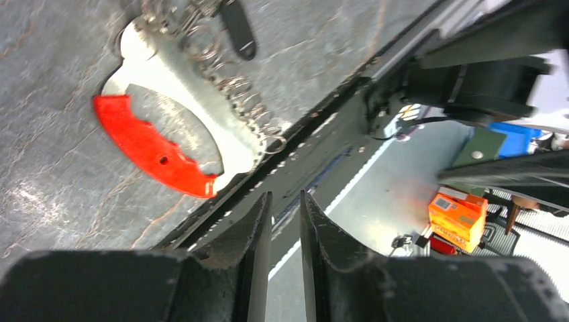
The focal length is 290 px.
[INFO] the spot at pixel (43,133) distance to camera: 16.3 centimeters
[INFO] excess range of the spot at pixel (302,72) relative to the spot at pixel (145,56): 10.2 centimeters
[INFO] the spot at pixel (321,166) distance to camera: 35.5 centimeters
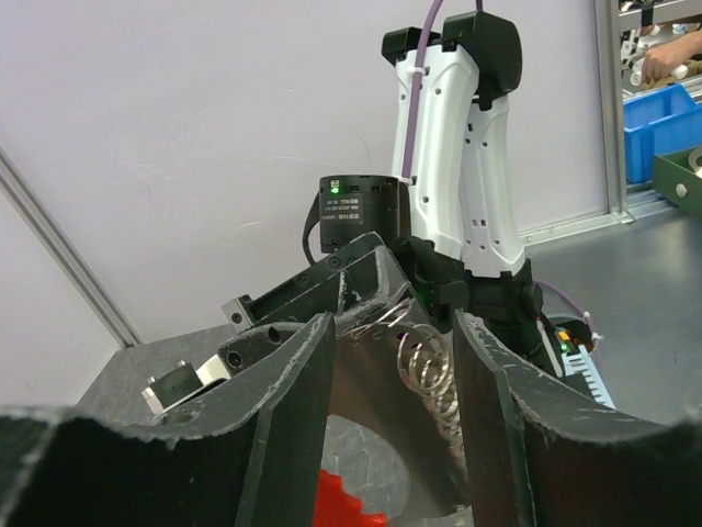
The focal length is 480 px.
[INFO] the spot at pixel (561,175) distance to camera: 80.6 centimeters
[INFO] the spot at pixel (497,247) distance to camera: 51.4 centimeters
